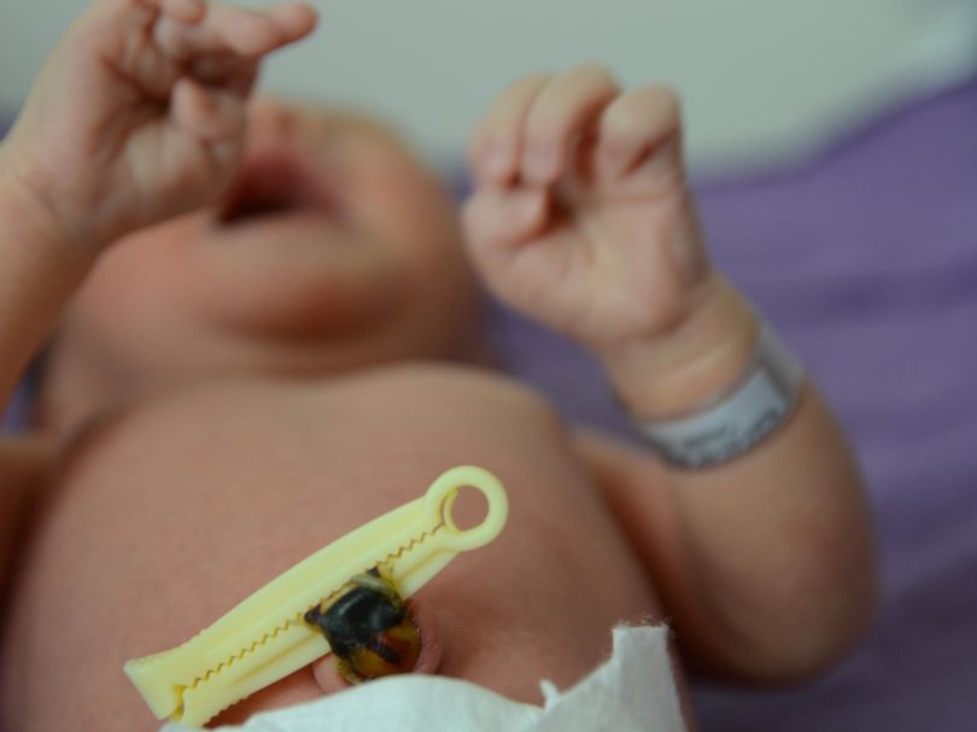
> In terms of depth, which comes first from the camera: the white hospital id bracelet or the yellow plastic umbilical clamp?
The yellow plastic umbilical clamp.
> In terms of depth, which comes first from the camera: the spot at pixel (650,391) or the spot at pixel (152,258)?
The spot at pixel (650,391).
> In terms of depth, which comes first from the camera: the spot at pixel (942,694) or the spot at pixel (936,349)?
The spot at pixel (942,694).
